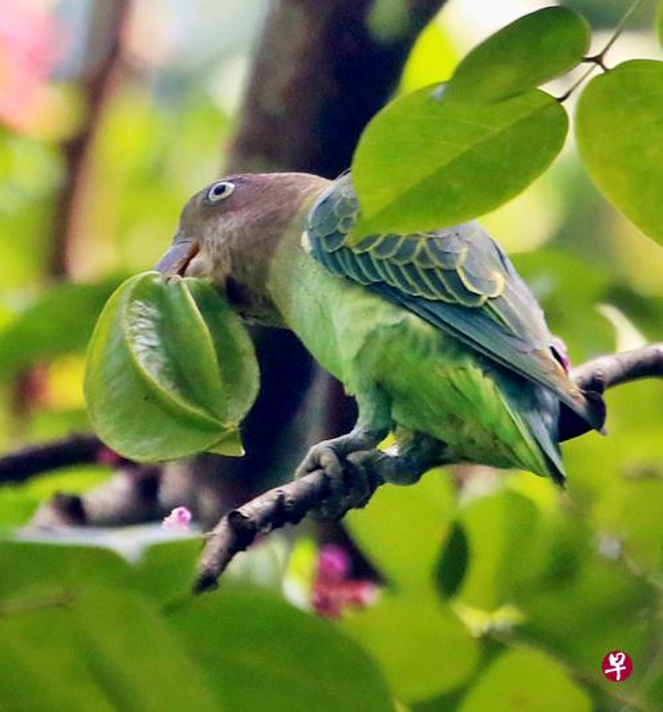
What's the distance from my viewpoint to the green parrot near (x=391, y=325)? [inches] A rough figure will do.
Roughly 27in.
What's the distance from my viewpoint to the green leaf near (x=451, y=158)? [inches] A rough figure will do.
Roughly 20in.
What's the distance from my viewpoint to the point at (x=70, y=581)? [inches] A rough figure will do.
Roughly 19in.
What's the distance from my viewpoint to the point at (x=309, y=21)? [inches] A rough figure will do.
Roughly 29in.
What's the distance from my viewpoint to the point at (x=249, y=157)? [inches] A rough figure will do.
Roughly 30in.
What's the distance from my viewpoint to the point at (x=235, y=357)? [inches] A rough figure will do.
Roughly 23in.
